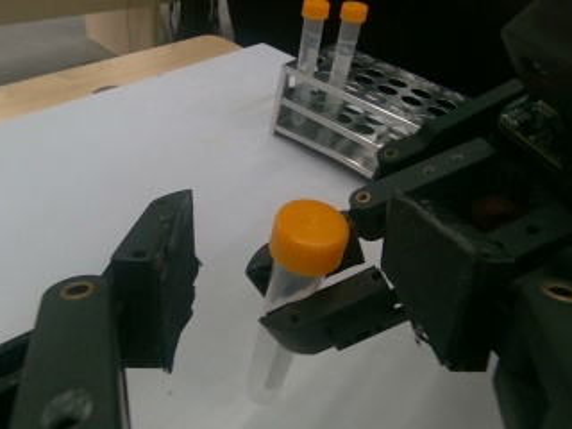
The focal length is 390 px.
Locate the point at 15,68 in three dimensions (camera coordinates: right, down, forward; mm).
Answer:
(-1251, -675, 1661)

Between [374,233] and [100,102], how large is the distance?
0.34m

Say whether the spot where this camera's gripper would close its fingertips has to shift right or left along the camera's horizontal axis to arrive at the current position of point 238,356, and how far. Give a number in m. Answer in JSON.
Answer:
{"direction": "left", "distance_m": 0.027}

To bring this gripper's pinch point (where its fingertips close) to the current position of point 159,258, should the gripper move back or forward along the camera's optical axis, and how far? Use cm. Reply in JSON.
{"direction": "back", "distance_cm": 4.1}

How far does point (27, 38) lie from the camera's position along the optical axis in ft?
6.26

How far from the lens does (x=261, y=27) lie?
1.35 metres

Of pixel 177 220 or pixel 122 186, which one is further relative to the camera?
pixel 122 186

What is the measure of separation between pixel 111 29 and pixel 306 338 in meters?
2.19

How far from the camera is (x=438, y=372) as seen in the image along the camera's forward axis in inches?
9.48

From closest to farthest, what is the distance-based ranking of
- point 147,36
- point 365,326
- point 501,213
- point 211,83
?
point 365,326, point 501,213, point 211,83, point 147,36

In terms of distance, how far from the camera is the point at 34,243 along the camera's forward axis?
23.9 centimetres

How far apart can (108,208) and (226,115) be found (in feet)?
0.58

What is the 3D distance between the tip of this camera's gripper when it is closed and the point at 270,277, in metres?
0.02

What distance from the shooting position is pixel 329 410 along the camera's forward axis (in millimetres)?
210

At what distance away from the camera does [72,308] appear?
0.06 meters

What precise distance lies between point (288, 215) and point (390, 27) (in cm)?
106.1

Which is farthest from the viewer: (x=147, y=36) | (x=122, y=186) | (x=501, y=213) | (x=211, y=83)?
(x=147, y=36)

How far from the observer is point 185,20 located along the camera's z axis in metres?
1.39

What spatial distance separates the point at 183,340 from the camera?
0.714 ft

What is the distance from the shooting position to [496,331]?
76mm

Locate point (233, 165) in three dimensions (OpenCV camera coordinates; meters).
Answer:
(-0.048, -0.044, 0.346)

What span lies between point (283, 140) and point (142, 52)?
0.914 ft

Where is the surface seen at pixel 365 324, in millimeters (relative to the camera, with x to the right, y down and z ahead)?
(24, 34, 123)

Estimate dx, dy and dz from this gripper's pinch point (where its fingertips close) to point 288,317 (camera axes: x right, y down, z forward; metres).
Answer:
(0.001, 0.025, 0.006)

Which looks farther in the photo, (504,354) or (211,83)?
(211,83)

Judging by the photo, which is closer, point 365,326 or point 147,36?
point 365,326

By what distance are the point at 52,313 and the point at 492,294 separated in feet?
0.25
